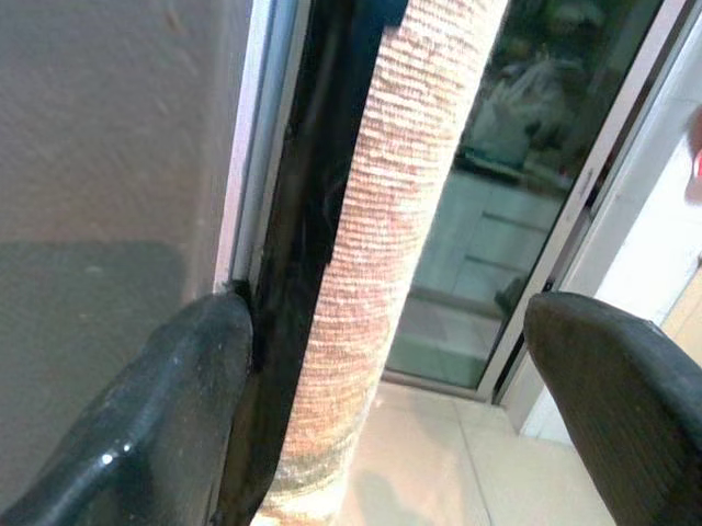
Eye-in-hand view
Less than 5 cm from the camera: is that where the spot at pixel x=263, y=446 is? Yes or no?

No.

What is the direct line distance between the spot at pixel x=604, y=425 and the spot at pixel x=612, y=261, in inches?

Roughly 47.1 in.

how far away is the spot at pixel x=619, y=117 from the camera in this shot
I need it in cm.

Roughly 110.2 cm.

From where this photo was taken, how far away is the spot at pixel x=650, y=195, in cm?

Roughly 105.5 cm.

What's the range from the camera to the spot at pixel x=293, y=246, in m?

Roughly 0.085 m.

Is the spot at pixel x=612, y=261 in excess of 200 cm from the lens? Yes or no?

No.

